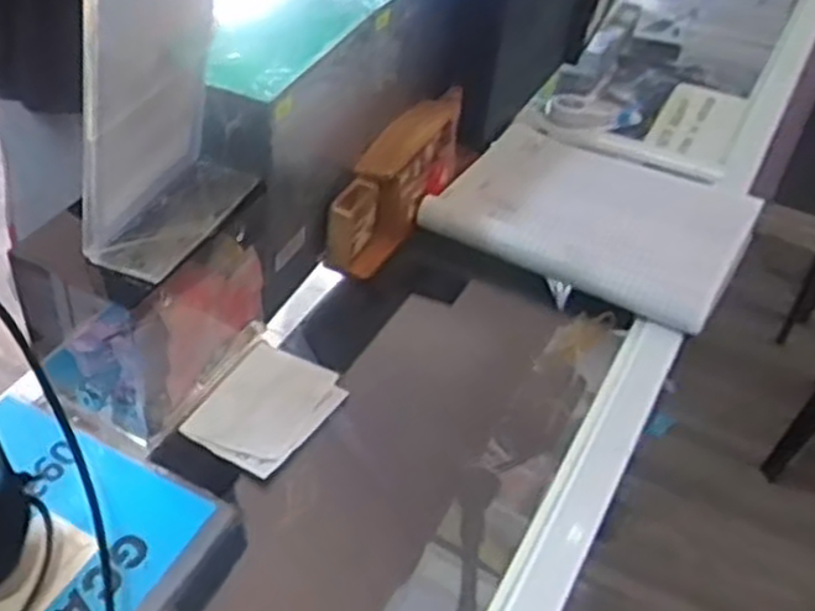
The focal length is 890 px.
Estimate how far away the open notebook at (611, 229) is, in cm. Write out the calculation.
Endpoints: (464, 171), (731, 278)
Actual span ≈ 27.5 cm
Span in pixels = sqrt((731 - 464)^2 + (278 - 171)^2) = 288 px
Distance = focal length * actual span / span in pixels = 890 * 27.5 / 288 = 85.0 cm
